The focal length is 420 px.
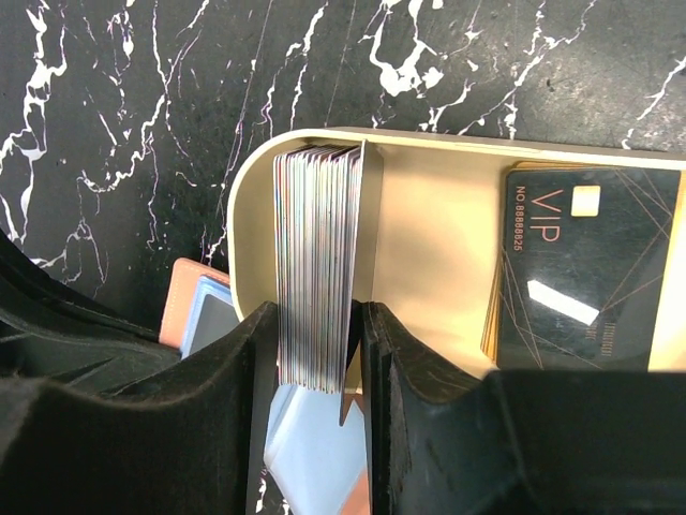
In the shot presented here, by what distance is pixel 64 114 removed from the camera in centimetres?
22.9

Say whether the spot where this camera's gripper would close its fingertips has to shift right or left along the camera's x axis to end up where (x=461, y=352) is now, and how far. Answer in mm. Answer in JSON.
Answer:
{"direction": "right", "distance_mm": 59}

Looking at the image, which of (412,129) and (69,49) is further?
(69,49)

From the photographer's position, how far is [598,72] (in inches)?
5.79

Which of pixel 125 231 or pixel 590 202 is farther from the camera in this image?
pixel 125 231

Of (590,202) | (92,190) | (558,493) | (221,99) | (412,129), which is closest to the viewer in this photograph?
(558,493)

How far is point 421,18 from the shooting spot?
15.9 centimetres

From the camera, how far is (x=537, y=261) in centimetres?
16.1

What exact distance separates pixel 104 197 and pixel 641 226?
25.9cm

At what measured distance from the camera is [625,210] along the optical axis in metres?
0.143

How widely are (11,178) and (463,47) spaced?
27.2 cm

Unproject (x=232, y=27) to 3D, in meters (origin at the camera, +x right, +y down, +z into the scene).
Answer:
(-0.049, -0.103, 0.184)

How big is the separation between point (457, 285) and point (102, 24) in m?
0.210

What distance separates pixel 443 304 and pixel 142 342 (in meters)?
0.161

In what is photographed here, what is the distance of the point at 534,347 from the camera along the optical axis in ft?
0.562

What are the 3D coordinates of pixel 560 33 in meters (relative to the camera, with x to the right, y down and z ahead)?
(0.076, -0.080, 0.147)

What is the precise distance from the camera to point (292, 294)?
0.124 m

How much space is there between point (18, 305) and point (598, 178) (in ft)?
0.754

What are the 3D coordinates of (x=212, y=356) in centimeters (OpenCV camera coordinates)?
(-2.7, 2.0, 8.7)

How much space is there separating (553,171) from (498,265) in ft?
0.138

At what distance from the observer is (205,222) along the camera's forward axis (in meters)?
0.222

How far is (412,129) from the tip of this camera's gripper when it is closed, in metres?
0.084

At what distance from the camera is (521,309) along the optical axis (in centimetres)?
16.8

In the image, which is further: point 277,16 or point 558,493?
point 277,16

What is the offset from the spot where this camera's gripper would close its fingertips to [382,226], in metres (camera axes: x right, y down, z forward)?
(0.025, -0.032, 0.032)

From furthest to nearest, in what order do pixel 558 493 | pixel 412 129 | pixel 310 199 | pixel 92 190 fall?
pixel 92 190, pixel 412 129, pixel 310 199, pixel 558 493

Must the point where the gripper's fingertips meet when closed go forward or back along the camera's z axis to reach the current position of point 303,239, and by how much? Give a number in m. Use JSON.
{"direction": "back", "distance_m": 0.032}
